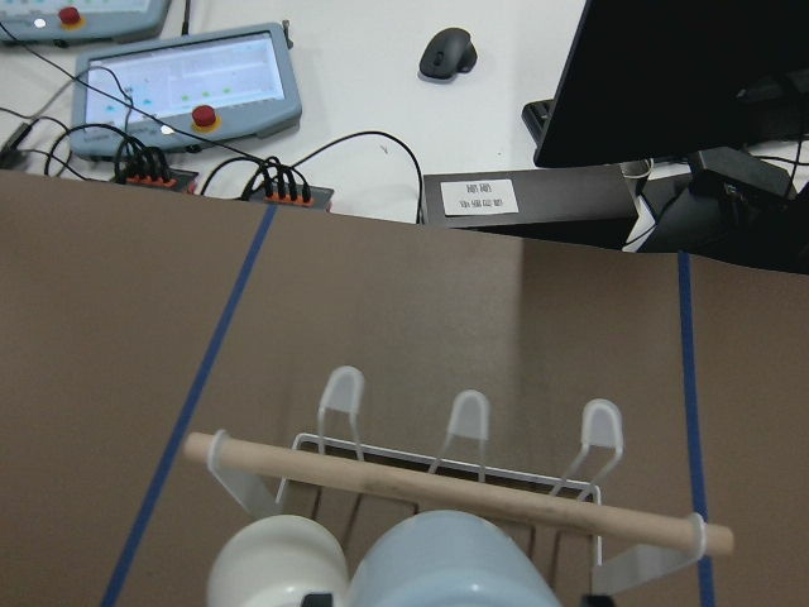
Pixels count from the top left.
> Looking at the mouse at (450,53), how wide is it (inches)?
approx. 3.0 inches
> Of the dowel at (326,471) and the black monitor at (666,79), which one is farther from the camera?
the black monitor
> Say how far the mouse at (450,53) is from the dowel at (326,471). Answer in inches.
approx. 26.2 inches
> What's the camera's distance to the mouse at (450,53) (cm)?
approx. 77.6 centimeters
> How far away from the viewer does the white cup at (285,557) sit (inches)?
approx. 9.9 inches
